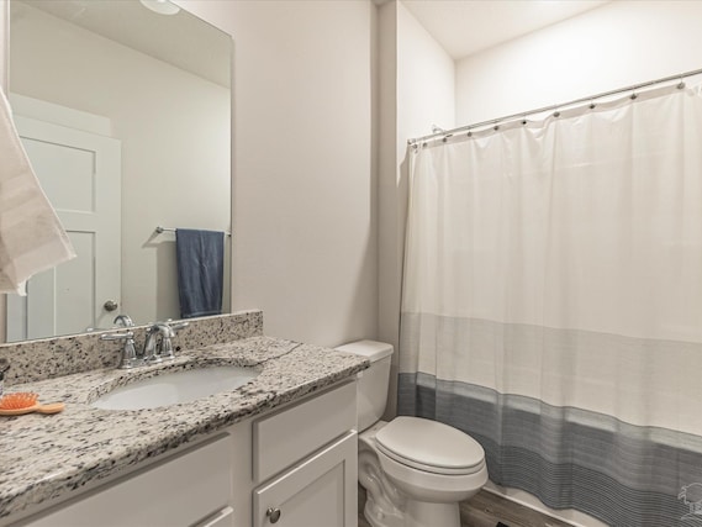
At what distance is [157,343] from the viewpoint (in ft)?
3.63

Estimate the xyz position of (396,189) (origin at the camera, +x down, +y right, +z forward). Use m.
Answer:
(-0.42, 0.26, 2.06)

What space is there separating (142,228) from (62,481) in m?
0.81

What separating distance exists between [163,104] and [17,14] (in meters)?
0.37

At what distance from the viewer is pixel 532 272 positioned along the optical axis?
168cm

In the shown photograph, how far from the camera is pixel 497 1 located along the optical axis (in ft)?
6.58

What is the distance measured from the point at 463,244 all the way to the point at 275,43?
127 centimetres

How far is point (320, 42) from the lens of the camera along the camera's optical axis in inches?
67.4

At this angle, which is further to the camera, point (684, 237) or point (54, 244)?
point (684, 237)

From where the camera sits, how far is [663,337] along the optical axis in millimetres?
1368

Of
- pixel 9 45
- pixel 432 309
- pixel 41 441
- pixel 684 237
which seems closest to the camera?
pixel 41 441

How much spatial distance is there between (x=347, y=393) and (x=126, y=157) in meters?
0.98

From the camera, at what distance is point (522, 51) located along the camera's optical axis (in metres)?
2.35

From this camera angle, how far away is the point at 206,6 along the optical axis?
4.18 ft

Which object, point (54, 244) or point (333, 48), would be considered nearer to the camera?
point (54, 244)

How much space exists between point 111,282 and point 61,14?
0.74 metres

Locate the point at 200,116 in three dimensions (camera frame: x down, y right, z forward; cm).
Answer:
(-52, -53, 128)

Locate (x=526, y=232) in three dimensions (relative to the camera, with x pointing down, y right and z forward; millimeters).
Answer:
(-146, 829, 1700)

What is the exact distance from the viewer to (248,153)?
1.40 metres

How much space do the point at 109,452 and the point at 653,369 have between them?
1.76 meters

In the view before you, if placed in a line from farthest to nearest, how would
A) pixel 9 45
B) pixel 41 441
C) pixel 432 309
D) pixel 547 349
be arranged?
pixel 432 309 → pixel 547 349 → pixel 9 45 → pixel 41 441

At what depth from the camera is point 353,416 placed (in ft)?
3.58

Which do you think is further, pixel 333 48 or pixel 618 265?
pixel 333 48
